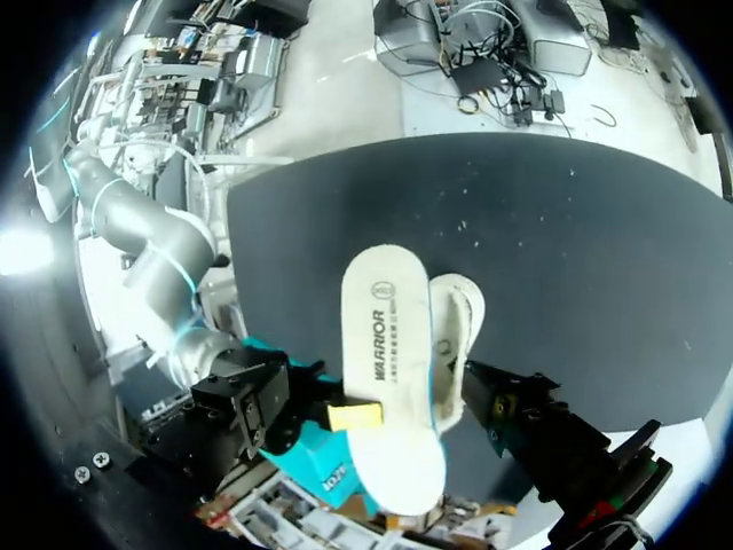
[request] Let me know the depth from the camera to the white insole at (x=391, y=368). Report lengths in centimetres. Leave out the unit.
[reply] 16.1
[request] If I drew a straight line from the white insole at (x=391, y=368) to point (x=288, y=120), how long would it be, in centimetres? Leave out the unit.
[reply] 167.7
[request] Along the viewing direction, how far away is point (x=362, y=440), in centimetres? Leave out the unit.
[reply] 17.2
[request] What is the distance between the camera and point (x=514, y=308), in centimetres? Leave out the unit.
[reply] 24.0
